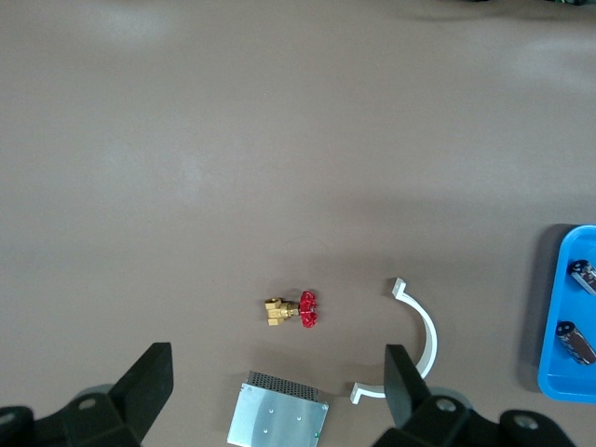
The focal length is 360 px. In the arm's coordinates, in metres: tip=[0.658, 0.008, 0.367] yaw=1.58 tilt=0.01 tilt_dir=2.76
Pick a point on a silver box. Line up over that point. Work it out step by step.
Silver box: at (277, 412)
Spot straight below the gripper: (293, 251)
Offset right in the image ≈ -0.026 m
Offset up in the image ≈ -0.232 m
Image right, in the arm's axes = (cos(yaw), sin(yaw)) = (cos(1.58), sin(1.58)) = (-0.009, 1.000)
Image up, in the arm's axes = (-sin(yaw), cos(yaw)) = (-1.000, -0.009)
Move = offset right × image right + offset up × image up = -0.026 × (-0.009, 1.000) + (-0.232) × (-1.000, -0.009) = (0.232, -0.024) m
Goal = tip + move = (0.658, 0.008) + (0.232, -0.024) = (0.890, -0.016) m
Length of the move = √(0.232² + (-0.024)²) = 0.233 m
Lined up before moving (within 0.02 m)? 0.233 ≥ 0.02, so no
